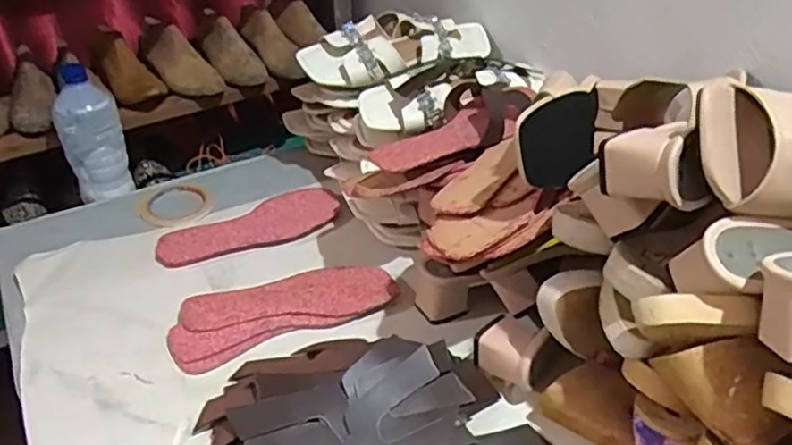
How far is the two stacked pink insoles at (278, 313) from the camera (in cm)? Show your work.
Opposite edges: (167, 349), (386, 271)
Actual size ~ 26.4 cm
Apparent size = sqrt((386 - 167)**2 + (349 - 271)**2) = 232 px
Focal length ~ 680 px
Depth = focal length * actual size / apparent size = 680 * 26.4 / 232 = 77.4 cm
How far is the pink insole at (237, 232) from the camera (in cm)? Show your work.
Opposite edges: (158, 261), (338, 199)
Actual size ~ 24.8 cm
Apparent size = sqrt((338 - 158)**2 + (261 - 199)**2) = 190 px
Depth = focal length * actual size / apparent size = 680 * 24.8 / 190 = 88.8 cm
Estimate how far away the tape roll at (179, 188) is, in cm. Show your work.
Opposite edges: (138, 214), (208, 195)
Actual size ~ 10.1 cm
Apparent size = sqrt((208 - 138)**2 + (214 - 195)**2) = 73 px
Depth = focal length * actual size / apparent size = 680 * 10.1 / 73 = 94.1 cm
